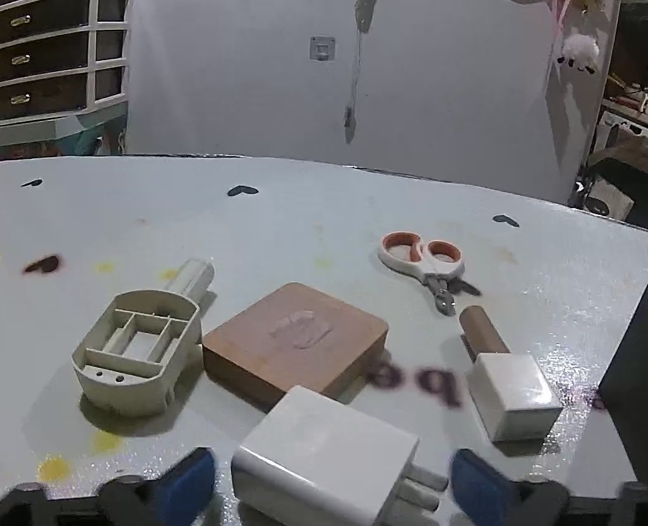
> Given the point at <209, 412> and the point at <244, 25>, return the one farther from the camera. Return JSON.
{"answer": "point at <244, 25>"}
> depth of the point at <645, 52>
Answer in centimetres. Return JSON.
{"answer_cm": 248}
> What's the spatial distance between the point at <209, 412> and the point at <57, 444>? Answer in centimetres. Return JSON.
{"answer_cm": 7}
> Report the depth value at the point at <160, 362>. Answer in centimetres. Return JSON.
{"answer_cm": 20}
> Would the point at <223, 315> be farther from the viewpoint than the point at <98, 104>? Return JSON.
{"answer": false}
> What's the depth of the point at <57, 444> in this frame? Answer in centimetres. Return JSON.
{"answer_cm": 16}
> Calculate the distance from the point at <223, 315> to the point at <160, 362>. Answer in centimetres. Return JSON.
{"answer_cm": 6}
